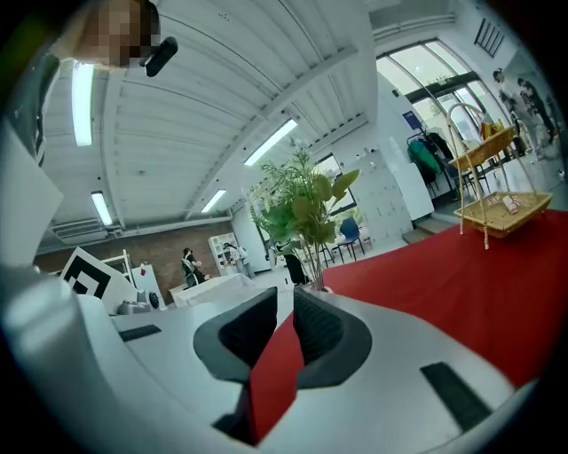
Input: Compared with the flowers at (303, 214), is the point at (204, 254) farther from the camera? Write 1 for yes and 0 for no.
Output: 1
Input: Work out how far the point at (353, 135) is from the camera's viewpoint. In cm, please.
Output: Roughly 269.6 cm from the viewpoint.
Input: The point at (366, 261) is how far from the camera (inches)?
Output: Somewhere near 18.4 in.
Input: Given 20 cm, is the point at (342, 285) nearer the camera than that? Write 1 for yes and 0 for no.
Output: 0
